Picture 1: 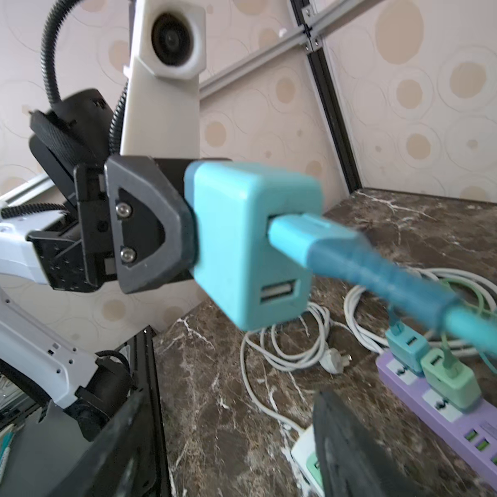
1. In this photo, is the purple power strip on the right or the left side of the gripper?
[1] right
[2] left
1
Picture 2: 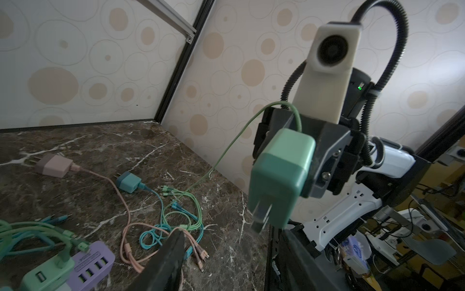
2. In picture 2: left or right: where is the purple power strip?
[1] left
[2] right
1
